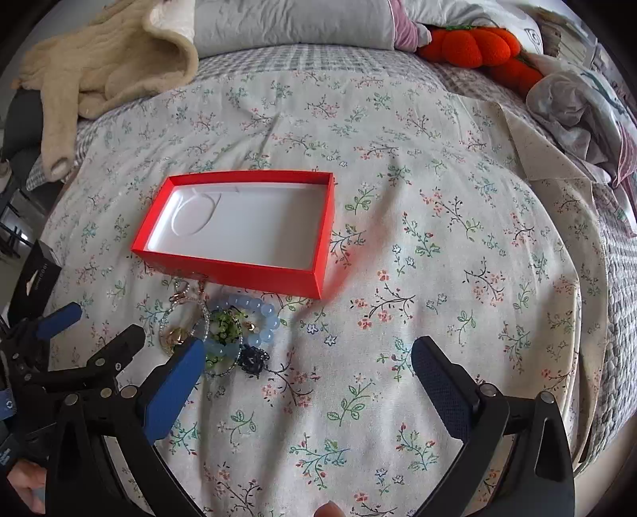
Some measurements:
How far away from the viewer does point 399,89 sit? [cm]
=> 32.9 centimeters.
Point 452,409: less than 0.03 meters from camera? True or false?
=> False.
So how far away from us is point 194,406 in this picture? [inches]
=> 7.0 inches.
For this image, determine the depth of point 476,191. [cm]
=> 25.2 centimeters.
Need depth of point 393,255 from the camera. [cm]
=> 21.9 centimeters.
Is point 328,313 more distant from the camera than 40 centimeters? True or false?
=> False.
